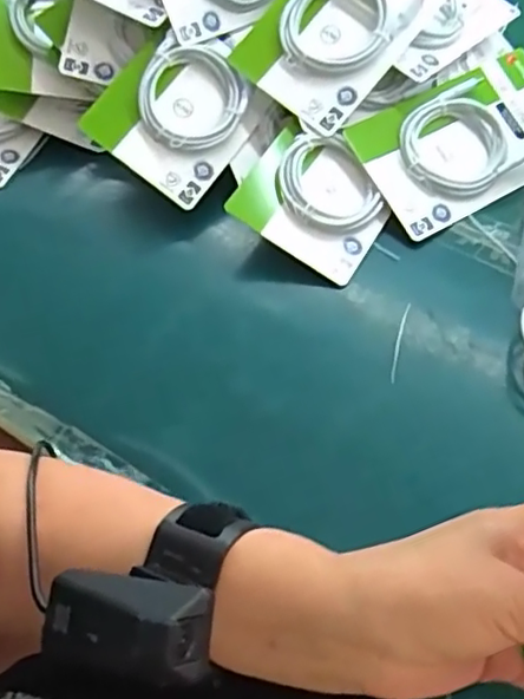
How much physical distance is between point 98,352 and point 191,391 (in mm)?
79

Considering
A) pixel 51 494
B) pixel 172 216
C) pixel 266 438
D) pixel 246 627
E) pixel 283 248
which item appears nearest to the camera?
pixel 246 627

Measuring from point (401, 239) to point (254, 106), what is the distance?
154mm

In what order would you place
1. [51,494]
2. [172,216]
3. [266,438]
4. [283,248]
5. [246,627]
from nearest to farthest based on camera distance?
[246,627] → [51,494] → [266,438] → [283,248] → [172,216]

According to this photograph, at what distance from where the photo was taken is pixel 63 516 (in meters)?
0.312

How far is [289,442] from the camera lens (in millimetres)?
421

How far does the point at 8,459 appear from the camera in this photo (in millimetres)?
342

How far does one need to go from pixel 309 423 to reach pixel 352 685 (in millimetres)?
175

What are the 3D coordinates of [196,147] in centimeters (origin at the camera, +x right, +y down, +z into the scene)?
(-4.8, -14.9, 51.0)

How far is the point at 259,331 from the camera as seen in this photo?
1.524 feet

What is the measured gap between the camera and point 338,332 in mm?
461

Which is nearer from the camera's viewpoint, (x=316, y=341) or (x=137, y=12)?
(x=316, y=341)

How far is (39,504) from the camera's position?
31.5 centimetres

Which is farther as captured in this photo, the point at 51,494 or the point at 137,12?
the point at 137,12

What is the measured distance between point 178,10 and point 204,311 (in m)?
0.229

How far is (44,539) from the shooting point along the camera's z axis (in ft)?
0.998

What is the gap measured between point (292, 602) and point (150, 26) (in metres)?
0.433

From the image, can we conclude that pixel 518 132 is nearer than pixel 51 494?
No

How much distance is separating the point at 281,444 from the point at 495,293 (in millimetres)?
186

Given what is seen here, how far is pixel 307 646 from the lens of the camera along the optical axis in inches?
10.71

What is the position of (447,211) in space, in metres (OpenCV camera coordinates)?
(0.137, -0.101, 0.505)

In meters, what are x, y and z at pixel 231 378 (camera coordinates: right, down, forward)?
(-0.019, 0.018, 0.441)

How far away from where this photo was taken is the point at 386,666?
268 mm
